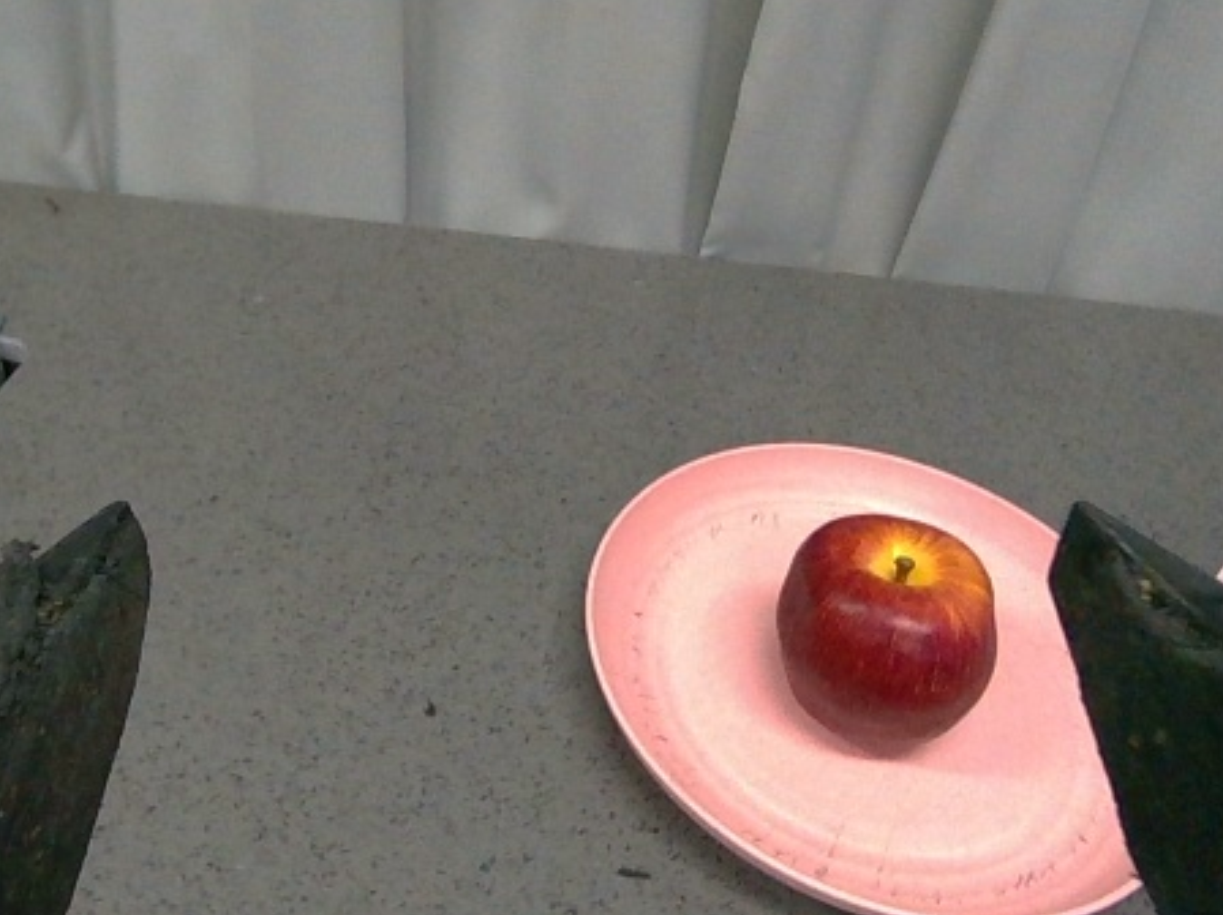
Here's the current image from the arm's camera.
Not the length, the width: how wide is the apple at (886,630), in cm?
7.2 centimeters
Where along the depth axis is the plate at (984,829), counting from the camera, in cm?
38.0 centimeters
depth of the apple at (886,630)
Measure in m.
0.367 meters
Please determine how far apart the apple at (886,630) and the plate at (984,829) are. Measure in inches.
3.4 inches
